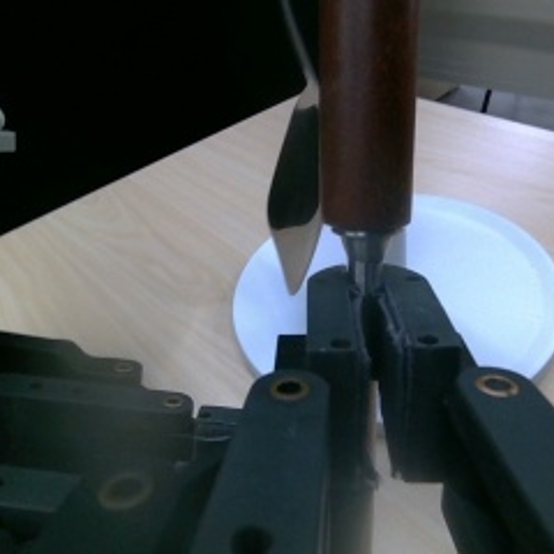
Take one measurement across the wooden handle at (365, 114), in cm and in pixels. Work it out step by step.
Physical size ≈ 1.7 cm
Endpoints: (321, 113), (413, 117)
Apparent size = sqrt((413 - 321)^2 + (117 - 113)^2) = 92 px
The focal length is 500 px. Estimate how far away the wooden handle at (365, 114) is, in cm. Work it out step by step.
Depth = focal length * physical size / apparent size = 500 * 1.7 / 92 = 9.2 cm
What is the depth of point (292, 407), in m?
0.07
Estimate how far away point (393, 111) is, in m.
0.09
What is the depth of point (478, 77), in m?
1.53
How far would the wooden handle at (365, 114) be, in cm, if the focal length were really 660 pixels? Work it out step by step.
Depth = focal length * physical size / apparent size = 660 * 1.7 / 92 = 12.2 cm
